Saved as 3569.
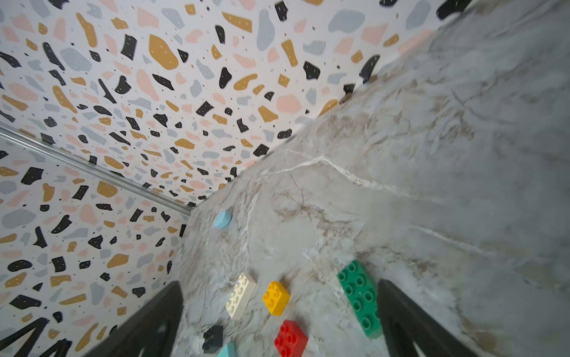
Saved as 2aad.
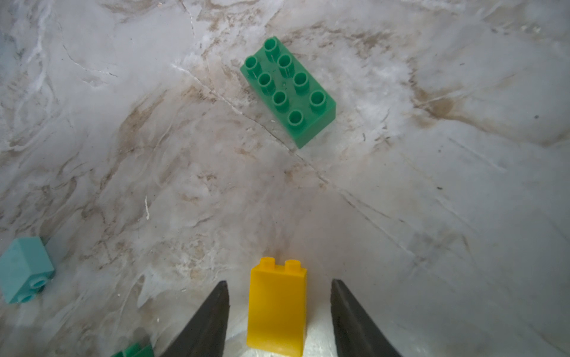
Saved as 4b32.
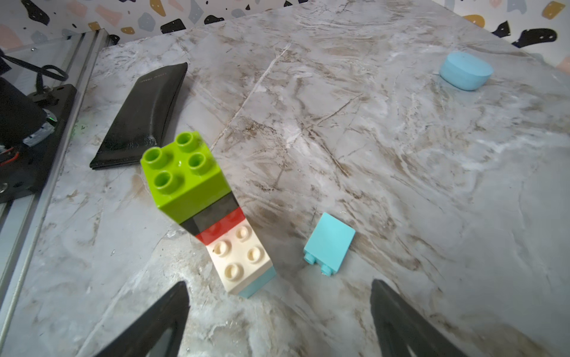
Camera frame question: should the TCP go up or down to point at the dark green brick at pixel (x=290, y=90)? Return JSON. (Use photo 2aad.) {"answer": "up"}
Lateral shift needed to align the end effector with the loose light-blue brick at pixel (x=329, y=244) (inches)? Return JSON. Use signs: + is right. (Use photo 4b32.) {"right_in": 1.6}
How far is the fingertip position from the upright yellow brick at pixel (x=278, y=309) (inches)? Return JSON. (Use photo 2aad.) {"answer_in": 0.9}
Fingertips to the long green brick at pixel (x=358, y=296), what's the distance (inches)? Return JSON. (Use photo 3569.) {"answer_in": 6.4}
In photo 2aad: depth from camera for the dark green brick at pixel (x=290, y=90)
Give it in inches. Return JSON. {"answer_in": 4.9}
